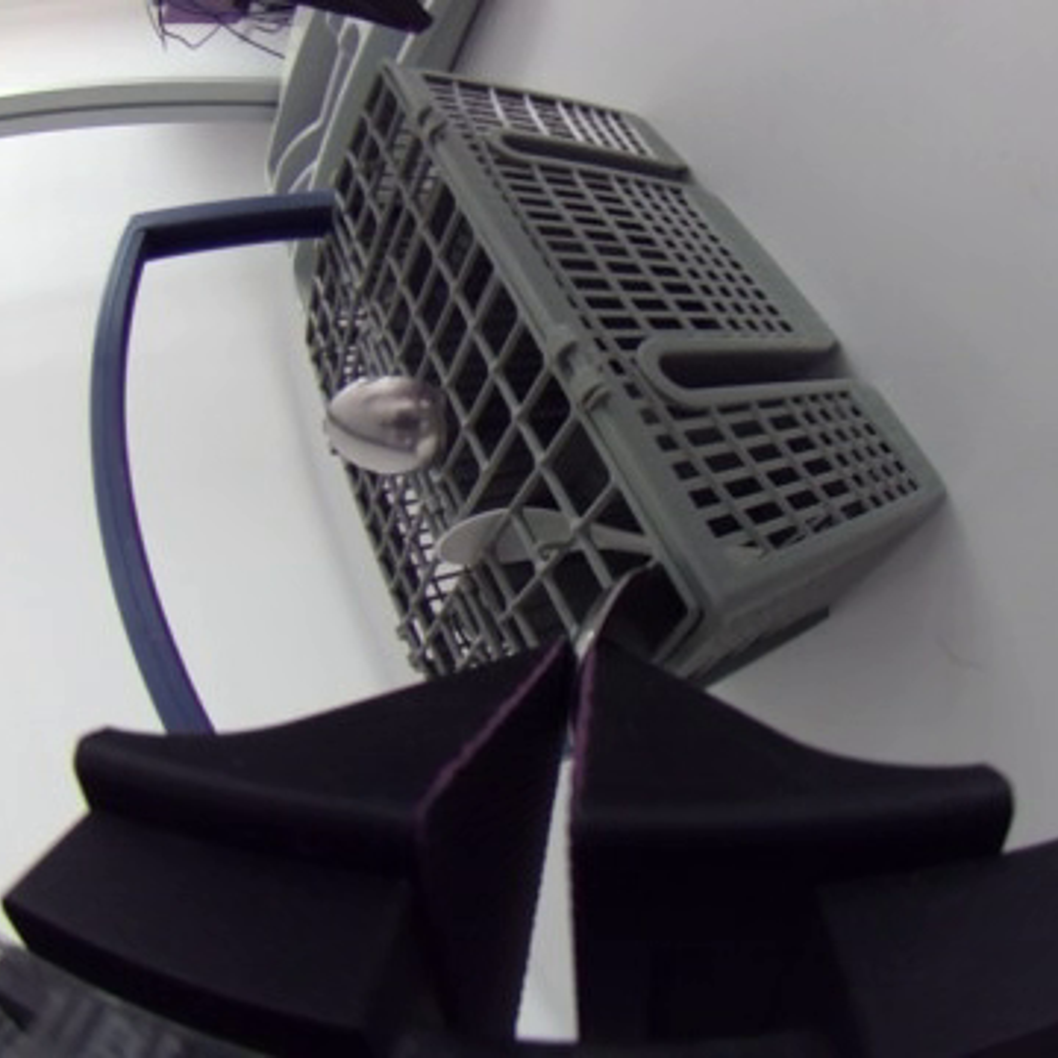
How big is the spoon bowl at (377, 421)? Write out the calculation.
True span ~ 2.6 cm
Edges: (384, 377), (384, 474)
Span in pixels = 474 - 377 = 97 px
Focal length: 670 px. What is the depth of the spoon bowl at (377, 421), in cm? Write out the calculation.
Depth = focal length * true span / span in pixels = 670 * 2.6 / 97 = 18.0 cm
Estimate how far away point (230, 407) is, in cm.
76.0
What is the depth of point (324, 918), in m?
0.037
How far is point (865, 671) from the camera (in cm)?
22.6
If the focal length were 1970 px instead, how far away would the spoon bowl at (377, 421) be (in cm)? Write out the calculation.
Depth = focal length * true span / span in pixels = 1970 * 2.6 / 97 = 52.8 cm
